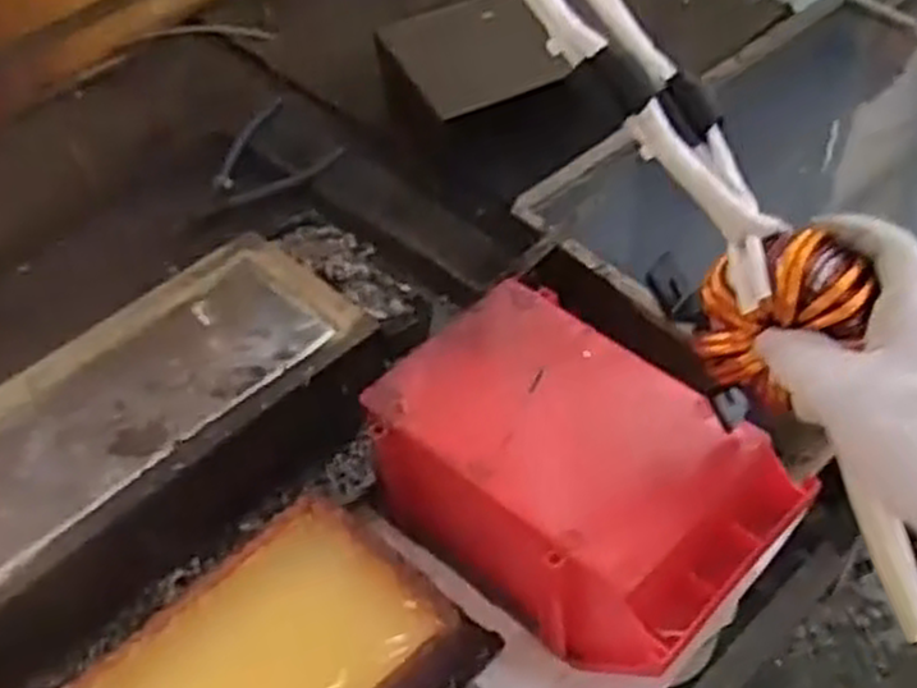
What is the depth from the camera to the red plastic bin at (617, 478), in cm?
61.6
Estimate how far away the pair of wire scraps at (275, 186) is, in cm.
85.6
